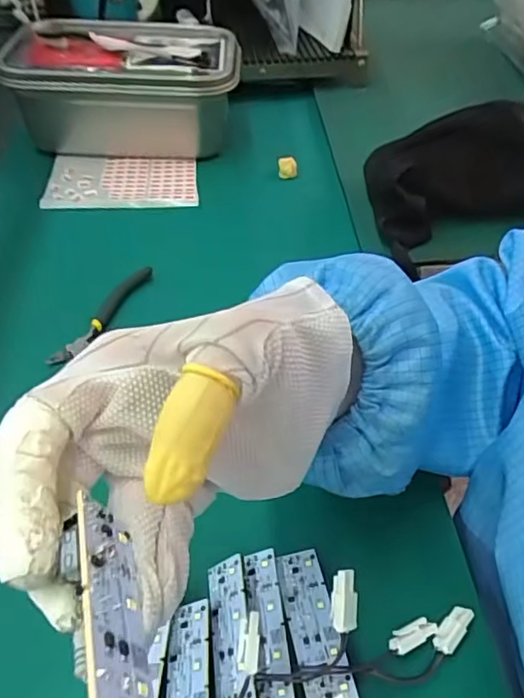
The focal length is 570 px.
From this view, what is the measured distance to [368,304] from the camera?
0.24 metres

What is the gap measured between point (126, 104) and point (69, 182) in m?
0.10

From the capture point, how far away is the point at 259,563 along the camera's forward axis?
11.97 inches

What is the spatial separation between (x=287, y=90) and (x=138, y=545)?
2.347 ft

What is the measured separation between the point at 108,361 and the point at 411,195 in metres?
0.39

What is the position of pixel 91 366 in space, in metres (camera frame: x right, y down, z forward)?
(-0.054, 0.006, 0.184)

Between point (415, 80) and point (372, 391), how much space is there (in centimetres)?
72.5

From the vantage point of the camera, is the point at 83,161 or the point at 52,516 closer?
the point at 52,516

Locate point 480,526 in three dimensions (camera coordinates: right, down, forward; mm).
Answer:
(130, 105, 325)

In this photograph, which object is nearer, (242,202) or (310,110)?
(242,202)

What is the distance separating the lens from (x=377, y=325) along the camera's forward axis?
0.23m

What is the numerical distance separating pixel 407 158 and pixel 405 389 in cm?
33.6

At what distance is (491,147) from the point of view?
0.51 meters

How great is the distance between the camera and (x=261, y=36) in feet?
3.19

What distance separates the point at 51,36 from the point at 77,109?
100 millimetres

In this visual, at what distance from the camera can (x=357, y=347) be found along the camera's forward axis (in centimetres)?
23.5

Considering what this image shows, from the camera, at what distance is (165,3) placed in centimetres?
93.5

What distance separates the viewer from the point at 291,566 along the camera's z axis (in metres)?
0.30

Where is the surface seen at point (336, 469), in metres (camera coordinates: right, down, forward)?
(0.035, 0.057, 0.264)

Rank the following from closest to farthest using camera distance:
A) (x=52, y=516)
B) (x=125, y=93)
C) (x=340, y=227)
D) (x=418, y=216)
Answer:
(x=52, y=516) → (x=418, y=216) → (x=125, y=93) → (x=340, y=227)

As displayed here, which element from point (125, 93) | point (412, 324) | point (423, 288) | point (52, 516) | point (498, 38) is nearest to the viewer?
point (52, 516)

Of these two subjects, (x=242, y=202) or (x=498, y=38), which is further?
(x=498, y=38)

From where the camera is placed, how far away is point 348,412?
0.25 m
